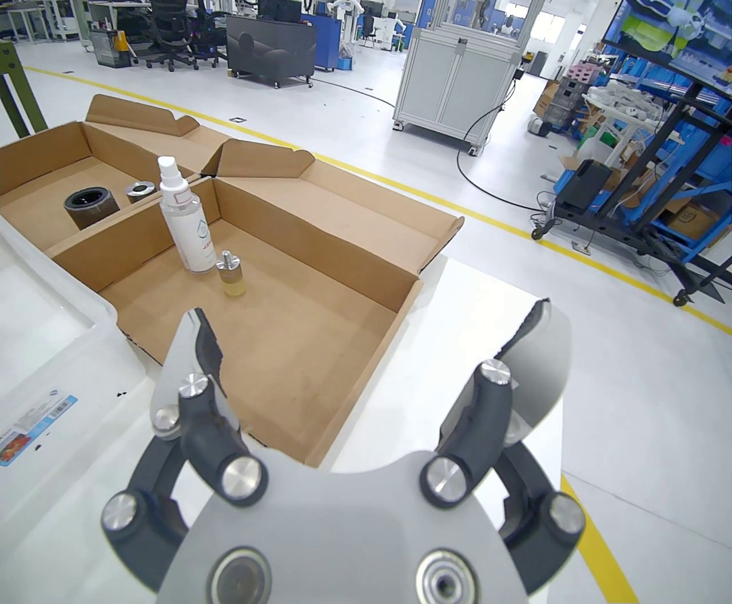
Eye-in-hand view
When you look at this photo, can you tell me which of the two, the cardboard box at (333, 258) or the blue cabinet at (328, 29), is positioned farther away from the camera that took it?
blue cabinet
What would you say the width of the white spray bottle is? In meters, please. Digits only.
0.041
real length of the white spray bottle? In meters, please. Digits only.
0.139
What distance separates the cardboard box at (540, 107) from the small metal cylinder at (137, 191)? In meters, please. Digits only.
4.884
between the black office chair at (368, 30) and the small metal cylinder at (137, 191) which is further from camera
black office chair
